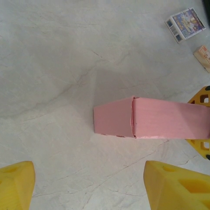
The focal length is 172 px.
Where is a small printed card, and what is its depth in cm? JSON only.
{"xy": [185, 24], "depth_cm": 37.3}
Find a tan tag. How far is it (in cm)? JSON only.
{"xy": [207, 59], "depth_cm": 37.8}
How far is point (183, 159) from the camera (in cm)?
30.9
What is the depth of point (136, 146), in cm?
28.2
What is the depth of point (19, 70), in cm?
24.5
